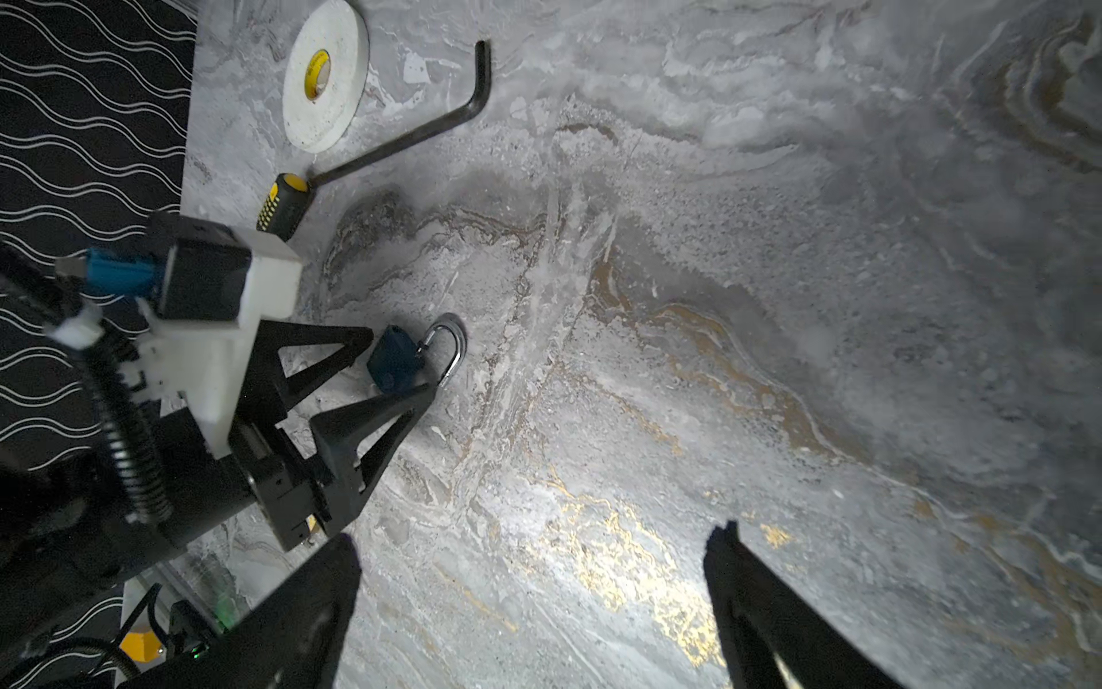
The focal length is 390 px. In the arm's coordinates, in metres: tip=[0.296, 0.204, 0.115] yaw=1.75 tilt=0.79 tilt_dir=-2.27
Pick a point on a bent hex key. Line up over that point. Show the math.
Bent hex key: pixel (418, 134)
Where the gripper would land: (646, 470)
Gap right in the picture ≈ -0.152 m
Gap up in the picture ≈ 0.203 m
Picture right, in the arm's axes = (cos(yaw), sin(yaw)) = (cos(1.75), sin(1.75)) = (-0.178, 0.984)
Picture up, in the arm's axes = (-sin(yaw), cos(yaw)) = (-0.984, -0.178)
Move = gap right × picture right + gap up × picture up = -0.152 × (-0.178, 0.984) + 0.203 × (-0.984, -0.178) = (-0.173, -0.186) m
New position = tip + move = (0.296, 0.204) + (-0.173, -0.186) = (0.123, 0.018) m
Length of the move = √((-0.173)² + (-0.186)²) = 0.254 m
Lined up already (within 0.02 m)? 0.254 ≥ 0.02, so no
